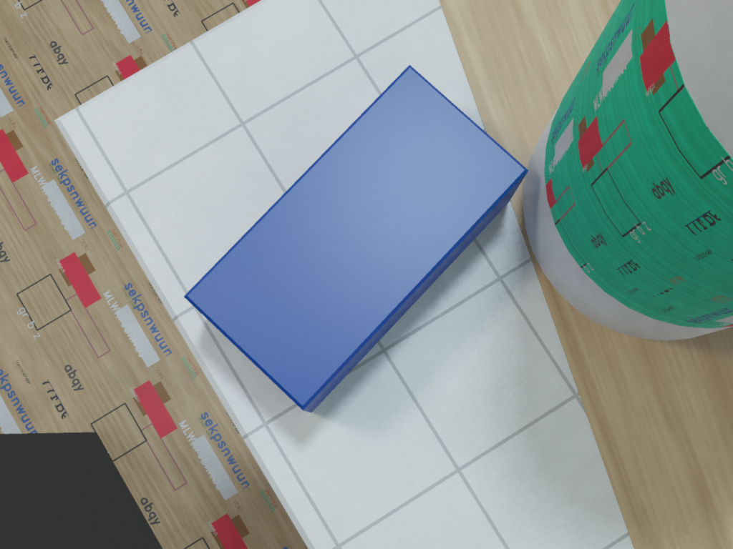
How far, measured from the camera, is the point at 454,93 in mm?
326

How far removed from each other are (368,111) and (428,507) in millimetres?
122

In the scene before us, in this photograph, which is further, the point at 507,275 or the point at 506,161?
the point at 507,275

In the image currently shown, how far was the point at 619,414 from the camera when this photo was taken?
309 millimetres

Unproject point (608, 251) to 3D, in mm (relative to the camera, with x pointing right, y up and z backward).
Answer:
(60, 6, -245)

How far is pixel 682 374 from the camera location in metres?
0.31

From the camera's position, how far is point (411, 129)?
10.99 inches

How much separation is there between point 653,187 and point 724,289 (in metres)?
0.04

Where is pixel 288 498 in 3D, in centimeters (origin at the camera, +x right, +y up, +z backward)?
(-2.4, -6.9, -30.6)

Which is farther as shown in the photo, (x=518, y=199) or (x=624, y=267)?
(x=518, y=199)

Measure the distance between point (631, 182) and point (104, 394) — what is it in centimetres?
94.1

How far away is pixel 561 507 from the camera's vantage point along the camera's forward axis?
30.5 cm

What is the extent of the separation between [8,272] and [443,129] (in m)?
0.91

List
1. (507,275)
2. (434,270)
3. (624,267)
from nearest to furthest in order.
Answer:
1. (624,267)
2. (434,270)
3. (507,275)

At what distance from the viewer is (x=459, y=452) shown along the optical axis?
308 mm

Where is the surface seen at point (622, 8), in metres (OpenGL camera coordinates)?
(0.052, 0.055, -0.203)

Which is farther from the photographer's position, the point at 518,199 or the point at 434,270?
the point at 518,199

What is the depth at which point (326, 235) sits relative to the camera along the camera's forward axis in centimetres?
27.4

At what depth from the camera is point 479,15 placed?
1.080 ft

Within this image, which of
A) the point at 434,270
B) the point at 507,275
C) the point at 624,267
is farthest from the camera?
the point at 507,275

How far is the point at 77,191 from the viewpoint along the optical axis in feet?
3.63

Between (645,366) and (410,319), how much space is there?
75 mm

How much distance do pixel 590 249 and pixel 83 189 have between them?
3.059 ft
